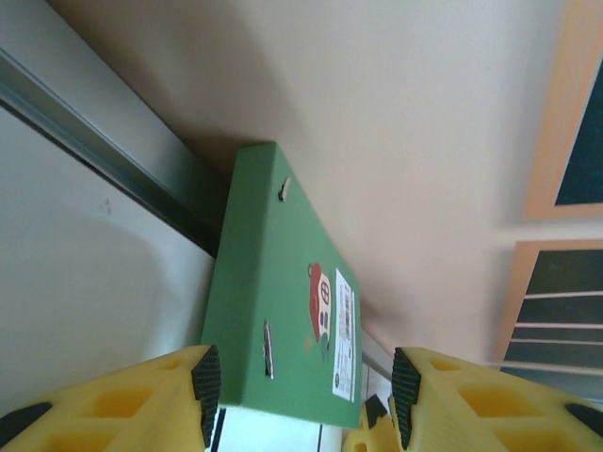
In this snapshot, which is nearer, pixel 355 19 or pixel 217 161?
pixel 355 19

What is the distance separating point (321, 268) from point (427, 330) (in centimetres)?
20.1

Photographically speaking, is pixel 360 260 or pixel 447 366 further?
pixel 360 260

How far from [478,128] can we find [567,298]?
0.600 feet

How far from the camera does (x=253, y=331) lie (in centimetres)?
11.0

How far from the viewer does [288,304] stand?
0.134 metres

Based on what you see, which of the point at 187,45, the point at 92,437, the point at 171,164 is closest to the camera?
the point at 92,437

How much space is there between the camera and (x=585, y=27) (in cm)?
8.2

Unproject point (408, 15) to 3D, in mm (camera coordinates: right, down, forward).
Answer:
(25, -48, 84)

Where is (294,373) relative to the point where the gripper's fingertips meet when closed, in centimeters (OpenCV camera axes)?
(-0.3, 1.8, 4.1)

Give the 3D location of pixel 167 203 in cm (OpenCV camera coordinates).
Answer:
(-4.6, -0.8, 12.9)

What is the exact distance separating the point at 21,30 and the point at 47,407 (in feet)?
0.263

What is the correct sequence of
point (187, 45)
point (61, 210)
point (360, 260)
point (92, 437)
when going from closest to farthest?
point (92, 437)
point (61, 210)
point (187, 45)
point (360, 260)

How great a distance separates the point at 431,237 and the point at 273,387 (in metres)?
0.102

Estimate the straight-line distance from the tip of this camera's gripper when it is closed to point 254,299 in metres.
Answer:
0.027

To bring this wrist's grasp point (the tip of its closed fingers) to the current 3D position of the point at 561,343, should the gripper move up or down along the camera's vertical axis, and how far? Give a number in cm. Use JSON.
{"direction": "down", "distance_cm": 6.8}

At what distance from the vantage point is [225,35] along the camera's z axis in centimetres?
9.5

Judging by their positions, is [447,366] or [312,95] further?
[312,95]

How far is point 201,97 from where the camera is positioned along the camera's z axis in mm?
115

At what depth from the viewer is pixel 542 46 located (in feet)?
0.284

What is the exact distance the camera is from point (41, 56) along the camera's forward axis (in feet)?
0.286

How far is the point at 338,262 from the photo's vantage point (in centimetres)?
20.4

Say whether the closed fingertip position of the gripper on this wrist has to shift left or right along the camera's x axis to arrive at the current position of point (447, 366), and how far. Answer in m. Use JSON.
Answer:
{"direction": "right", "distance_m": 0.030}

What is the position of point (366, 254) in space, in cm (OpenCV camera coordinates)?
(3.7, 1.4, 20.3)

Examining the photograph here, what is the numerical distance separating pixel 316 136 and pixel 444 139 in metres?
0.041

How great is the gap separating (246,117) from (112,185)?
0.049 meters

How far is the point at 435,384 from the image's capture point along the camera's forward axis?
7.0 centimetres
